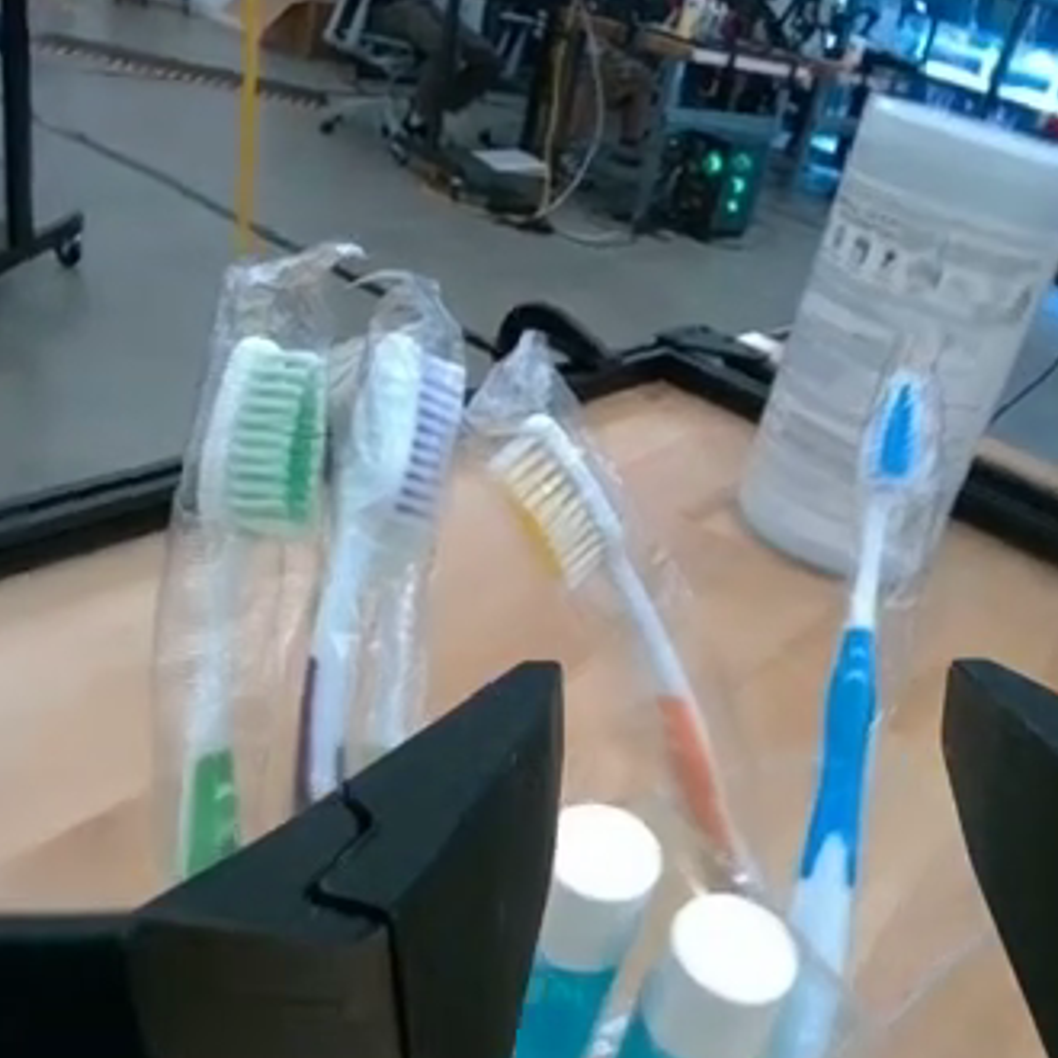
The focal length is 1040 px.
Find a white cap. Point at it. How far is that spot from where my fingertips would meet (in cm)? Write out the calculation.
Where the fingertips would meet: at (749, 696), depth ≈ 11.0 cm
White cap: at (604, 854), depth ≈ 18.1 cm
Forward = object depth - fingertip depth = 18.1 - 11.0 = 7.1 cm
Right of the fingertips ≈ -1.9 cm
Down from the fingertips ≈ 4.0 cm
Straight-line distance = sqrt(forward^2 + right^2 + down^2) = sqrt(7.1^2 + (-1.9)^2 + 4.0^2) = 8.4 cm
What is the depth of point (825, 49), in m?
4.938
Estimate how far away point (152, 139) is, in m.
3.952
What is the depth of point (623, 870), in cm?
18.0
